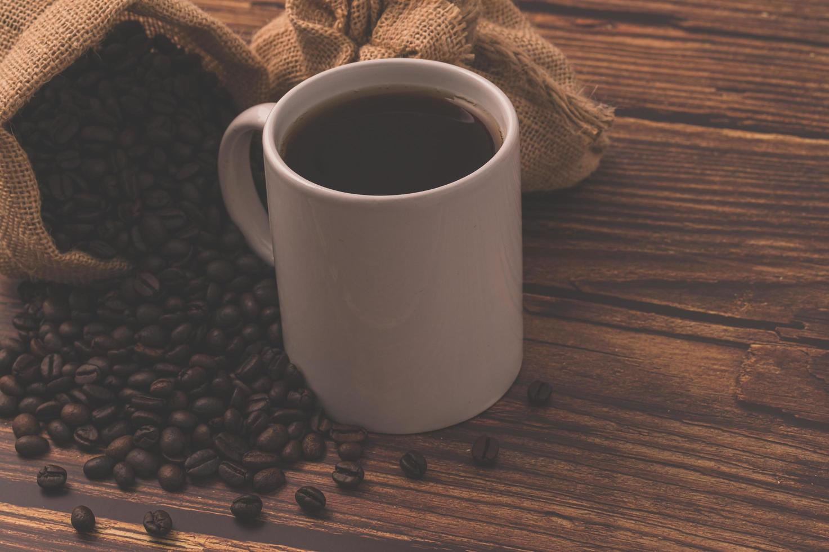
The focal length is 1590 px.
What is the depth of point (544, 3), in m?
0.712
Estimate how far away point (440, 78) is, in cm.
52.5
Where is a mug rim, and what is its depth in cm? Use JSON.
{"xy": [401, 197], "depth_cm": 47.0}
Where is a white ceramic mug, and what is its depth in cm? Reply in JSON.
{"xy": [391, 261], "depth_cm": 48.4}
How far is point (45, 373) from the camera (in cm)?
54.0
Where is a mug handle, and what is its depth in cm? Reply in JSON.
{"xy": [243, 179], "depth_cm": 56.1}
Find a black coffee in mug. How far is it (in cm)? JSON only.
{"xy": [390, 141], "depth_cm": 51.7}
